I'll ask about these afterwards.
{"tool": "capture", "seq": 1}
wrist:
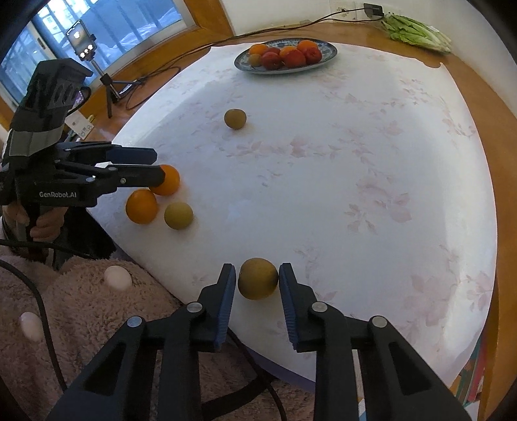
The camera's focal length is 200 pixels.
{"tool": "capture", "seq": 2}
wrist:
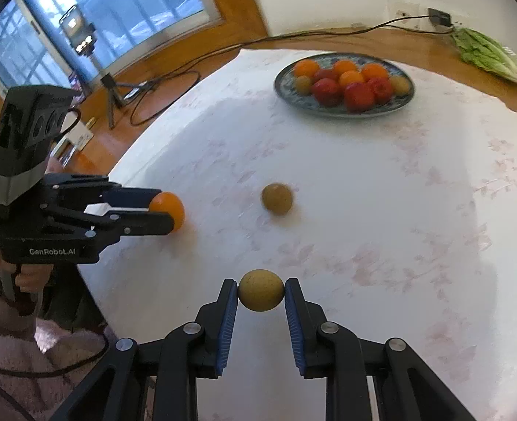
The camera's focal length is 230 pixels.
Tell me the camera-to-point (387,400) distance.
Somewhere near 4.4 cm.
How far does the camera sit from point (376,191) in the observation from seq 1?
I'd say 14.0 cm.
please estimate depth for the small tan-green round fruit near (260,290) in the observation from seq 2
Depth: 11.1 cm.
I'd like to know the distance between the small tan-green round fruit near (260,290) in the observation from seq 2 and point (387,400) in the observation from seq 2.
That's roughly 8.1 cm.
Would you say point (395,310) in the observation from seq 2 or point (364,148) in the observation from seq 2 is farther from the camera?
point (364,148) in the observation from seq 2
